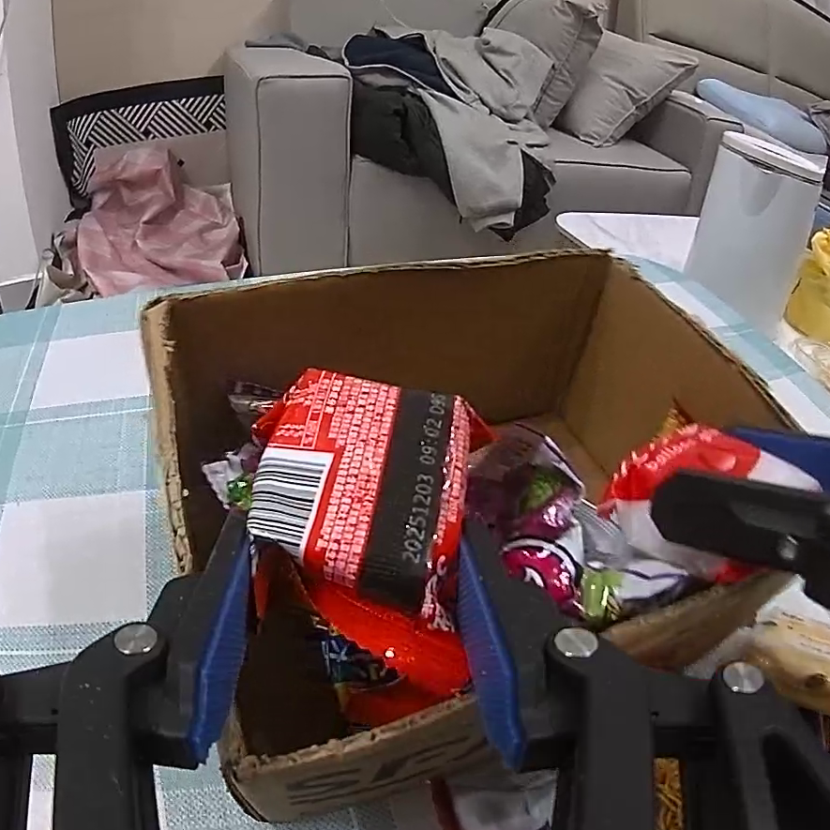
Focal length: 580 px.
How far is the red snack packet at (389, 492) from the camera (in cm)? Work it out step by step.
Real size: about 4.1 cm
Opposite edges: (261, 457), (461, 512)
Apparent size = sqrt((461 - 261)^2 + (512 - 457)^2) = 207 px
Depth = focal length * real size / apparent size = 580 * 4.1 / 207 = 11.5 cm
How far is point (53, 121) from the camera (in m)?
1.619
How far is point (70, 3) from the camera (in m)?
1.419
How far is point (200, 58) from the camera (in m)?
1.680
